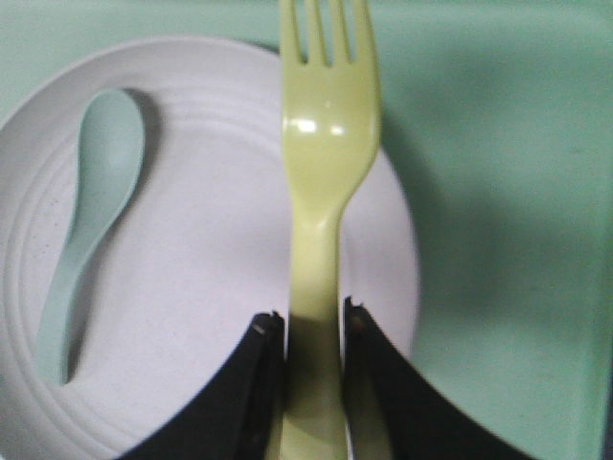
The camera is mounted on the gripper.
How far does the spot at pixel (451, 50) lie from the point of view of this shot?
About 22.1 centimetres.

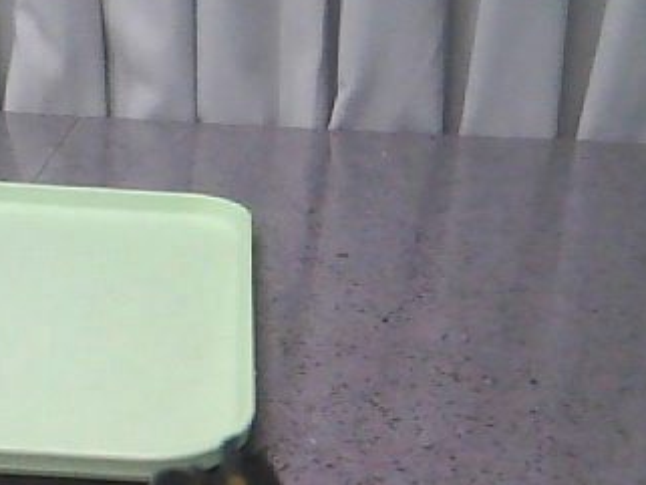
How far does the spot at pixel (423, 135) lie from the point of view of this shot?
About 74.7 centimetres.

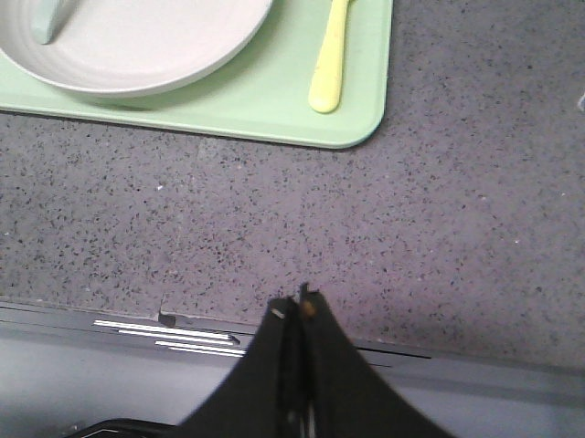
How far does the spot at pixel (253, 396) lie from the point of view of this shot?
About 7.1 centimetres.

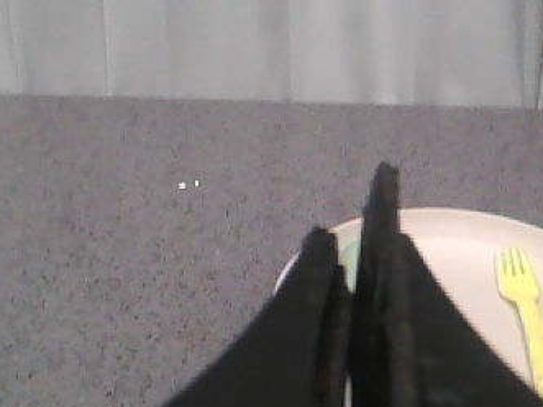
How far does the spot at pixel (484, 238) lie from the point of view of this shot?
About 56.2 centimetres.

